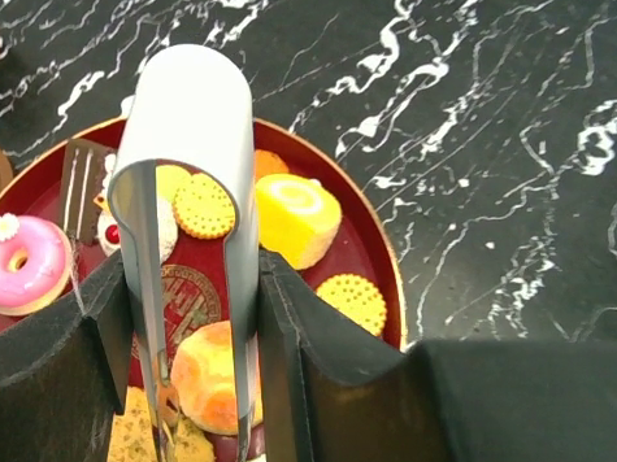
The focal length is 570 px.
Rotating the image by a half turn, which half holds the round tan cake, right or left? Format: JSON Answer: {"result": "right"}
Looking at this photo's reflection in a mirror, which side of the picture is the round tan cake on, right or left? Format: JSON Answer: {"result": "right"}
